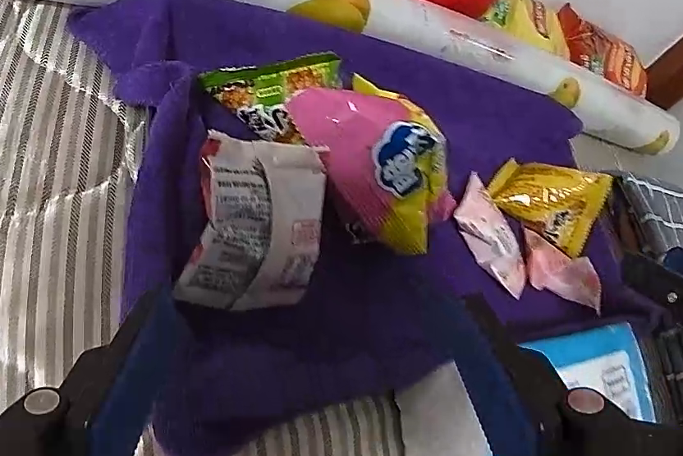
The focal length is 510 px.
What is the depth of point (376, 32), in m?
0.319
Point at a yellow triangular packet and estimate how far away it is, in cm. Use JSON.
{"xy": [547, 204], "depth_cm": 32.2}
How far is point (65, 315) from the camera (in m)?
0.182
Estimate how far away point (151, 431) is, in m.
0.173
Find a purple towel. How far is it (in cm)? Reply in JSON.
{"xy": [290, 373], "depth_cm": 17.7}
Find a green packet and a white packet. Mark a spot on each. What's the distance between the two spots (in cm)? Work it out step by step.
Green packet: pixel (268, 89), depth ≈ 24.2 cm
White packet: pixel (251, 228), depth ≈ 18.9 cm
Gap across the image ≈ 6.1 cm
Depth gap = 24.2 - 18.9 = 5.3 cm
Total distance = √(gap across the image² + depth gap²) = √(6.1² + 5.3²) = 8.1 cm
